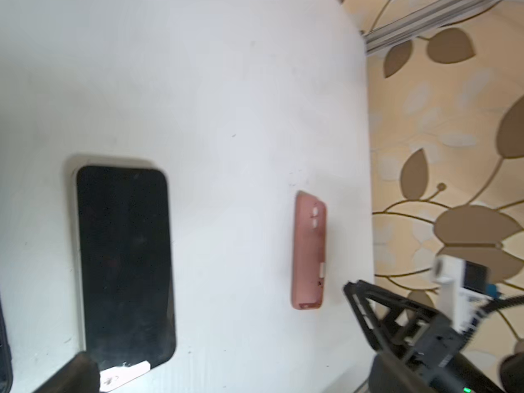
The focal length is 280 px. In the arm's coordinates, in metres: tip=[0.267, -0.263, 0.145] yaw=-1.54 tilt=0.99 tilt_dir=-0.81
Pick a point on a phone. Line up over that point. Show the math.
Phone: pixel (124, 263)
Spot straight below the gripper: (74, 311)
Gap right in the picture ≈ 0.030 m
Gap up in the picture ≈ 0.028 m
Picture right, in the arm's axes = (cos(yaw), sin(yaw)) = (cos(-1.54), sin(-1.54)) = (0.031, -1.000)
Picture up, in the arm's axes = (-sin(yaw), cos(yaw)) = (1.000, 0.031)
Move = gap right · picture right + gap up · picture up = 0.030 · (0.031, -1.000) + 0.028 · (1.000, 0.031) = (0.029, -0.029) m
Goal = tip + move = (0.267, -0.263) + (0.029, -0.029) = (0.296, -0.292) m
Length of the move = √(0.029² + (-0.029)²) = 0.041 m
Lined up to begin with (within 0.02 m)? 0.041 ≥ 0.02, so no
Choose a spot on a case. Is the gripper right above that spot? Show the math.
Case: pixel (308, 254)
Spot straight below the gripper: (74, 311)
Gap right in the picture ≈ 0.309 m
Gap up in the picture ≈ 0.029 m
Picture right, in the arm's axes = (cos(yaw), sin(yaw)) = (cos(-1.54), sin(-1.54)) = (0.031, -1.000)
Picture up, in the arm's axes = (-sin(yaw), cos(yaw)) = (1.000, 0.031)
Move = gap right · picture right + gap up · picture up = 0.309 · (0.031, -1.000) + 0.029 · (1.000, 0.031) = (0.039, -0.308) m
Goal = tip + move = (0.267, -0.263) + (0.039, -0.308) = (0.306, -0.571) m
Length of the move = √(0.039² + (-0.308)²) = 0.310 m
Lined up (within 0.02 m)? 0.310 ≥ 0.02, so no
